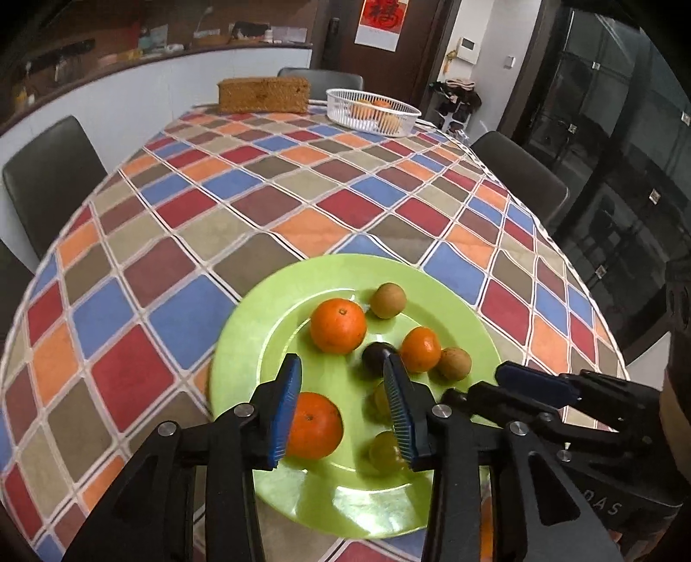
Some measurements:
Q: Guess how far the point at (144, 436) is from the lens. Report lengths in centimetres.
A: 12.6 centimetres.
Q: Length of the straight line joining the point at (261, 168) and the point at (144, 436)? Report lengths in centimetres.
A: 37.5 centimetres.
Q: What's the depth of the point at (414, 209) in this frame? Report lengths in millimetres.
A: 356 millimetres.
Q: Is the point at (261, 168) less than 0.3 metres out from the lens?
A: No.
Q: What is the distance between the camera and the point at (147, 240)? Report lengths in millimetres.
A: 235 millimetres.
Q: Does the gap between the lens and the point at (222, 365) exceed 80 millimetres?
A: Yes.
